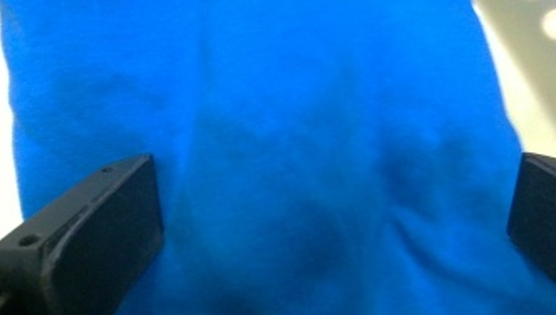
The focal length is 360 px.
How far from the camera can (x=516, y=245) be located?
8.4 cm

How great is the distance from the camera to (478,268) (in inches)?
3.32

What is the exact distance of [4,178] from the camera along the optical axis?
0.10 metres

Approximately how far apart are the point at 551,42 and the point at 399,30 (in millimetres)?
57

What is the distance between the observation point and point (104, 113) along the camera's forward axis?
8.3 cm

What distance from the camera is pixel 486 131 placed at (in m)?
0.08

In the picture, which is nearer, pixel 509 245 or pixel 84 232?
pixel 84 232

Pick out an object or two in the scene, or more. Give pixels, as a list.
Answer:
- cloth [320,109]

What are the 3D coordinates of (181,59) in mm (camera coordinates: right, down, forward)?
(-22, -23, 85)

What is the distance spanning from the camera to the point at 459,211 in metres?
0.09

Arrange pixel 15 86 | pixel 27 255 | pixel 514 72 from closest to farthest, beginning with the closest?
1. pixel 27 255
2. pixel 15 86
3. pixel 514 72

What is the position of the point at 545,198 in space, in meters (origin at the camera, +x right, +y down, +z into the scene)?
(0.057, 0.009, 0.075)

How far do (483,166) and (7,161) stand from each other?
4.79 inches

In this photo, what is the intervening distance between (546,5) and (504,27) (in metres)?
0.01

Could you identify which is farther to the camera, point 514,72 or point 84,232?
point 514,72

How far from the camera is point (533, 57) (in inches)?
4.36

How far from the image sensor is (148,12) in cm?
8.5

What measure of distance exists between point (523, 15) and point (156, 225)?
12.2 cm
